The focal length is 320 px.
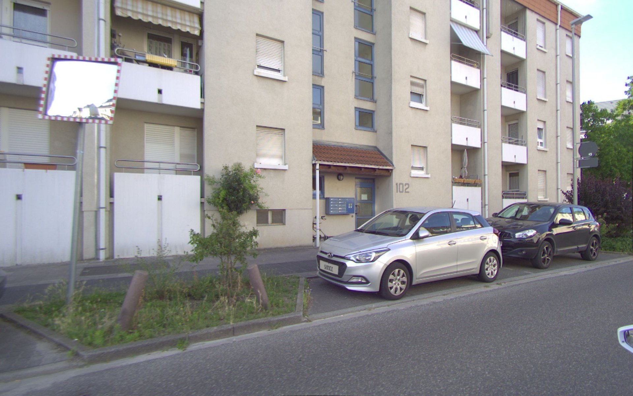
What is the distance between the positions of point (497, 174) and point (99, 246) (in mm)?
16955

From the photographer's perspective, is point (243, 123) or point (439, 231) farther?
point (243, 123)

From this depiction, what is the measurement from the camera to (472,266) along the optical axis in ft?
20.8

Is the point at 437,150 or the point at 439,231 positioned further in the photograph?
the point at 437,150

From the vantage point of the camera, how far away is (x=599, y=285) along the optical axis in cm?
626

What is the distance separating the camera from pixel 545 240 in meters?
8.17

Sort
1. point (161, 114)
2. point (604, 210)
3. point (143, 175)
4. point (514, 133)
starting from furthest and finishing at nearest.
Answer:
point (514, 133)
point (604, 210)
point (161, 114)
point (143, 175)

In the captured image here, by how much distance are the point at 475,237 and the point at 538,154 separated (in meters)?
16.0

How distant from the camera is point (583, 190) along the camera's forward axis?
12552mm

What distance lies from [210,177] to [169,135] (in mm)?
2110

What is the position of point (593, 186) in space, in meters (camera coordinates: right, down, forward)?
(10.62, -0.51, 12.55)

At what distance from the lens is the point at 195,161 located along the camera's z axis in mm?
10271

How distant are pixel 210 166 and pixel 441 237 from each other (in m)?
6.50

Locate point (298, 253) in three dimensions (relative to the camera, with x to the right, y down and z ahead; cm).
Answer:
(-57, 144, 909)

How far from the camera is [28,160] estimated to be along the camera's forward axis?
27.2 ft

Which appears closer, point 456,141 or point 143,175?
point 143,175

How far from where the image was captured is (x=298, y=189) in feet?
35.2

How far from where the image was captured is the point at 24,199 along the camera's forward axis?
7.25 metres

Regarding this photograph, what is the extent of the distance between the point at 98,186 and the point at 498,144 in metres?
17.2

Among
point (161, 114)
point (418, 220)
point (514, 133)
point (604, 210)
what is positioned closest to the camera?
point (418, 220)

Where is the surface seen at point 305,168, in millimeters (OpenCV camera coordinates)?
(-461, -1018, 10888)

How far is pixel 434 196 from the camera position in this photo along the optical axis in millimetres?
14094

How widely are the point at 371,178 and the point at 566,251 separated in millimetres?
7014
